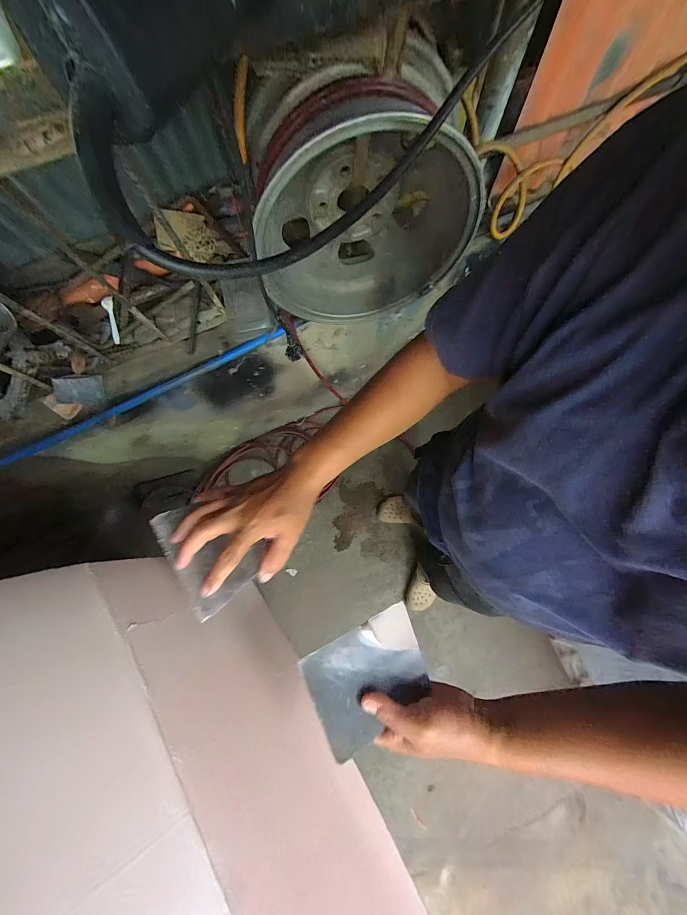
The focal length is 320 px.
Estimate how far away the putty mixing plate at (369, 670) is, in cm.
34.9
